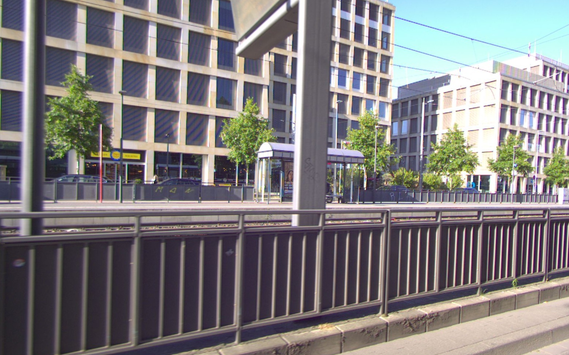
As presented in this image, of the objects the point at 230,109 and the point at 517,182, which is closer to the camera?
the point at 230,109

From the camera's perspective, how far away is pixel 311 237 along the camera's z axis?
9.64 feet

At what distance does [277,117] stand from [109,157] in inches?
968

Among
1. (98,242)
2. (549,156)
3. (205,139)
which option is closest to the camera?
(98,242)

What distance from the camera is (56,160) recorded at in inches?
1216

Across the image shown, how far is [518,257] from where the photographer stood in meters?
4.35

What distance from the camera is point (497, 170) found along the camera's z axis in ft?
161

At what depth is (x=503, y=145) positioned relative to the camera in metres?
47.5

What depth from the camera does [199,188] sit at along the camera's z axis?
17.6 meters

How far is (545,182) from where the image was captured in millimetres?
64465

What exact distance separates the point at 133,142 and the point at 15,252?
29.9m

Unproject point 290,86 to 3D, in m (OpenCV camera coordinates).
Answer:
(0.05, -0.73, 3.06)

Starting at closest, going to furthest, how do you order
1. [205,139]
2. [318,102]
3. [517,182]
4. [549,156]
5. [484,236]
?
[318,102], [484,236], [205,139], [549,156], [517,182]

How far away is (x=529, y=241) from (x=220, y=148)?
33.5 meters

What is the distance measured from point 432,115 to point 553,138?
22789 millimetres

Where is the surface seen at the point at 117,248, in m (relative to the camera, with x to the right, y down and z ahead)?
(-2.44, 1.00, 5.43)

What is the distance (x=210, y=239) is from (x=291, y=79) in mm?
3913

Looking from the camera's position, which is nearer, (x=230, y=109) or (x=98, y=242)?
(x=98, y=242)

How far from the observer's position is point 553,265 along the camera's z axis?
4.82 m

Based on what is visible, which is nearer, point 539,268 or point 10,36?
point 10,36

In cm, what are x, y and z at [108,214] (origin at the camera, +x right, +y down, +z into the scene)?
(-106, 22, 226)

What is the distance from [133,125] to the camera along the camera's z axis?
33265 millimetres

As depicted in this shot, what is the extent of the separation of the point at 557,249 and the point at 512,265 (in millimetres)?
1121
